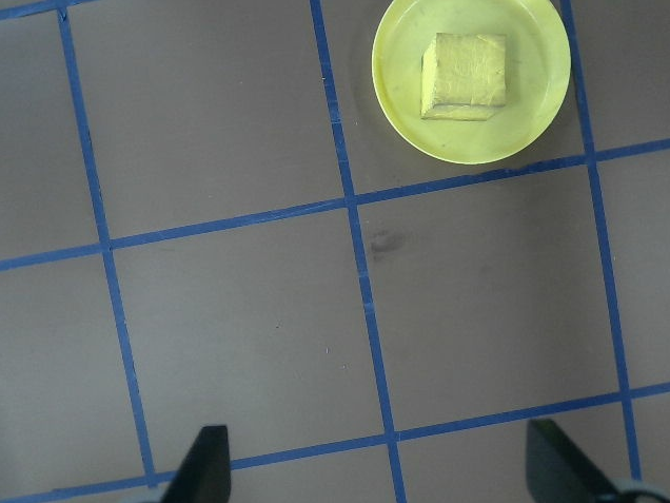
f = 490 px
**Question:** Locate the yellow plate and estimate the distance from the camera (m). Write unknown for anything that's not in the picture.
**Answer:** (410,104), 0.469 meters

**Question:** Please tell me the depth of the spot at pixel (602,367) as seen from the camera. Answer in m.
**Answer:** Somewhere near 0.485 meters.

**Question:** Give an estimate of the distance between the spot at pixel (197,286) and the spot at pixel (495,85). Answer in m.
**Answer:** I get 0.332 meters.

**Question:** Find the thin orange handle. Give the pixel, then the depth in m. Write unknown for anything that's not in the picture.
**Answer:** unknown

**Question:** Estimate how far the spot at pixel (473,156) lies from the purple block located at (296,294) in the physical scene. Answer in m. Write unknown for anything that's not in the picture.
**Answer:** unknown

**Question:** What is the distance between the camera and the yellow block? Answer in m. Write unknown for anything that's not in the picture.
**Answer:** Around 0.413 meters.

